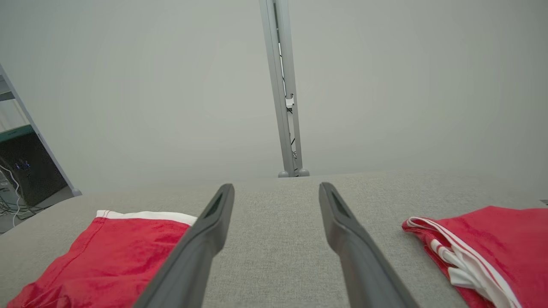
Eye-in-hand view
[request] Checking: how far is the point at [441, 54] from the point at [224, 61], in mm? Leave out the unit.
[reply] 630
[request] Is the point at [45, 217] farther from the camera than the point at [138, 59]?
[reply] No
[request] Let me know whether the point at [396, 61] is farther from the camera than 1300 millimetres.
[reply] No
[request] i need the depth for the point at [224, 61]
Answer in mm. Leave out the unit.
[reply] 658
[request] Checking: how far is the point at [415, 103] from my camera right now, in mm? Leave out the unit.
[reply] 633
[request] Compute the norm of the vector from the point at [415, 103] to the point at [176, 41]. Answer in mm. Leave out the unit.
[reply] 759
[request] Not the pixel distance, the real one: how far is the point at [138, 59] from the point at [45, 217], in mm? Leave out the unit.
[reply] 528
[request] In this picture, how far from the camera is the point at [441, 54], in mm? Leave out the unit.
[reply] 575
